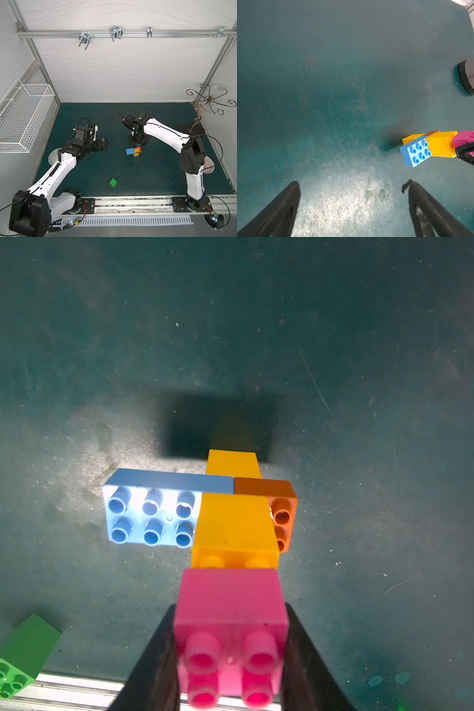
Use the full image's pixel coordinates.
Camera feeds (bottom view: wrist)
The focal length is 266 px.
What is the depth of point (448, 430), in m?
0.180
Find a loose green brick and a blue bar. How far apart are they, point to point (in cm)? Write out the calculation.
Loose green brick: at (18, 656), depth ≈ 21.5 cm
Blue bar: at (152, 515), depth ≈ 12.7 cm
Difference in the image plane ≈ 17.9 cm
Depth difference = 21.5 - 12.7 = 8.8 cm
Total distance = √(difference in the image plane² + depth difference²) = √(17.9² + 8.8²) = 19.9 cm
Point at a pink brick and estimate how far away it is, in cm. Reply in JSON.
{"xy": [231, 606], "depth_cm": 7.6}
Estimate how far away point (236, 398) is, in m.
0.172
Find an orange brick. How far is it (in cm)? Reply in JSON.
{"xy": [283, 515], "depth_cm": 13.2}
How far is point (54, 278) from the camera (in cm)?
14.7
